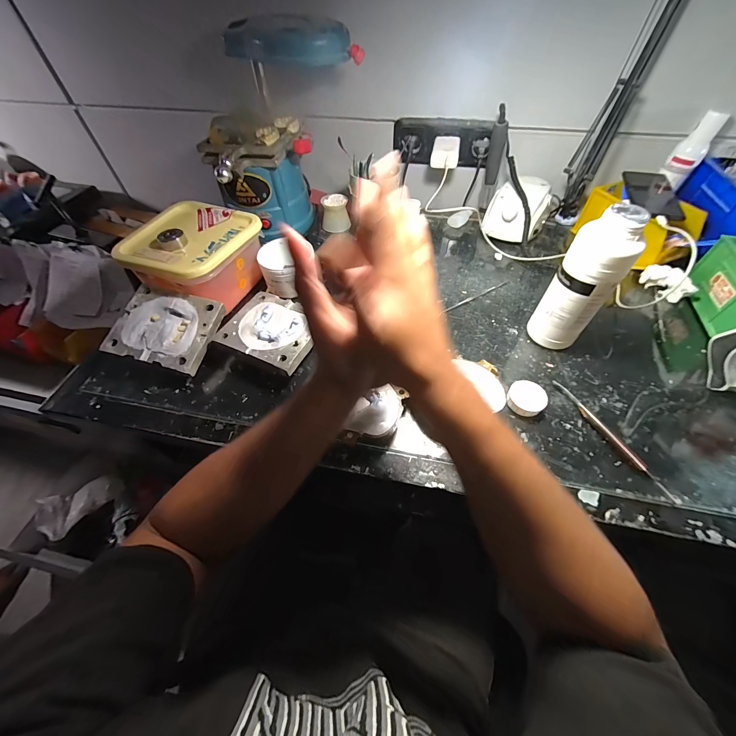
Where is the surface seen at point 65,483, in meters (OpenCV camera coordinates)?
(-0.972, 0.373, 0.997)

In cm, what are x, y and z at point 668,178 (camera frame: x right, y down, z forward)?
(56.9, -35.9, 58.6)

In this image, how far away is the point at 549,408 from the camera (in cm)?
40.6

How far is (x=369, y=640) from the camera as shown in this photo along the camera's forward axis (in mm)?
487

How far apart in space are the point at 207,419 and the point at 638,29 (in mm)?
878

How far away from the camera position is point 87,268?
0.649 meters

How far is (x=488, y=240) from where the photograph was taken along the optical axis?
615 mm

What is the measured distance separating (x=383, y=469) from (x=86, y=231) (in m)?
0.788

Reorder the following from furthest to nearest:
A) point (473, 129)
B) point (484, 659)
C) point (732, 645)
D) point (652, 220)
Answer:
point (732, 645), point (473, 129), point (652, 220), point (484, 659)

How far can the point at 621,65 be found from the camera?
520 millimetres

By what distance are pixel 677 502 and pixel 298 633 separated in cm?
54.0

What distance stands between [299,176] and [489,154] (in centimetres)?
37.0

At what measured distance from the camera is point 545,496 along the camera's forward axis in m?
0.223

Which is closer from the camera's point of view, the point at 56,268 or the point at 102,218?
the point at 56,268

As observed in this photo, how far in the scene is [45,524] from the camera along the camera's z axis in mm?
893

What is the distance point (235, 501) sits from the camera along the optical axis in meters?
0.279

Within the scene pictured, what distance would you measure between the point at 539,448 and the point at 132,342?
54.8 cm

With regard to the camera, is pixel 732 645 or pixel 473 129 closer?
pixel 473 129

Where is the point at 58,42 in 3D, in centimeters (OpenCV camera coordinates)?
(-66.9, -70.6, 67.1)

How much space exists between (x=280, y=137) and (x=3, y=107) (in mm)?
809

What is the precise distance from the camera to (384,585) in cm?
51.9

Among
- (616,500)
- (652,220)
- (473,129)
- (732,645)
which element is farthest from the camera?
(732,645)

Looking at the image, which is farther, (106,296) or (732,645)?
(732,645)
